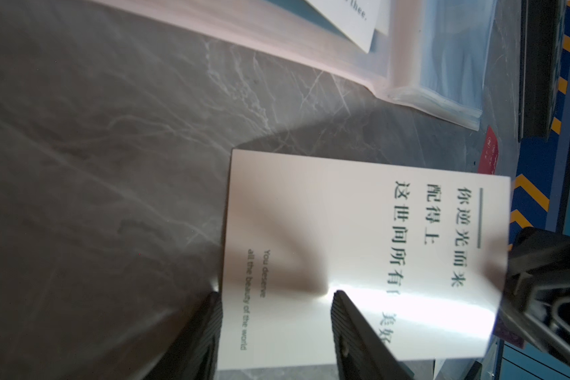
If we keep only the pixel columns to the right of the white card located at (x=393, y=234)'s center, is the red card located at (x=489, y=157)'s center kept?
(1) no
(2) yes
(2) yes
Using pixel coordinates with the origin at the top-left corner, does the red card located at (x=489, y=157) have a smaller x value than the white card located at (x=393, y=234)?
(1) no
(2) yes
(1) no
